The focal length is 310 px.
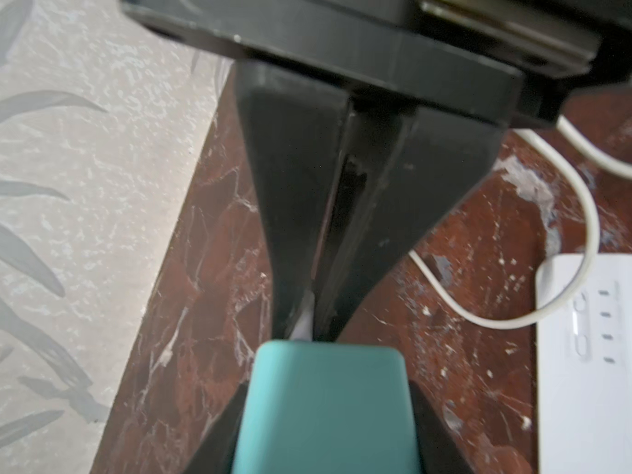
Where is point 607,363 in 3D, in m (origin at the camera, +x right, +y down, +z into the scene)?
(0.113, 0.046, 0.116)

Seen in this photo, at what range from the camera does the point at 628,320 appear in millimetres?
115

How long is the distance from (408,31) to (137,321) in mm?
525

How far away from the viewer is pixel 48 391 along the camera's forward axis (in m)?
0.40

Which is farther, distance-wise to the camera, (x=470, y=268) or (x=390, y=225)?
(x=470, y=268)

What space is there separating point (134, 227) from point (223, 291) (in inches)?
9.43

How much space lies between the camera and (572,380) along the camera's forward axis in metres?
0.12

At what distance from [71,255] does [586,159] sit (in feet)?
1.75

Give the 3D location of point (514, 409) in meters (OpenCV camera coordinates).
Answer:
(0.088, 0.071, 0.136)

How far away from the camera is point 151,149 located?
49.0 centimetres

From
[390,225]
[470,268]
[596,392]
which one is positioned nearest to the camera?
[390,225]

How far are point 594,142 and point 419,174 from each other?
0.15m

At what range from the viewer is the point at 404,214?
0.07 m

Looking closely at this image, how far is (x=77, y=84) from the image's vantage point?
1.403 feet

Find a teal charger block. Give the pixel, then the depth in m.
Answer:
(326,392), 0.074 m

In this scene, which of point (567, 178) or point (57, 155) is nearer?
point (567, 178)

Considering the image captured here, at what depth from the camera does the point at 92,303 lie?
435mm

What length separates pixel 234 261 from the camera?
1.081ft

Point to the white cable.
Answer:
(592, 216)
